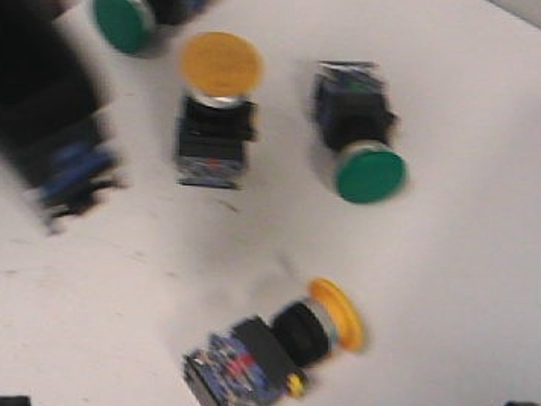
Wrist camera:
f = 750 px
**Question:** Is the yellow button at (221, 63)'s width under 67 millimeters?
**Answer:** Yes

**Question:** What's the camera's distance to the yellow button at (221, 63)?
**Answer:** The range from the camera to the yellow button at (221, 63) is 346 millimeters.

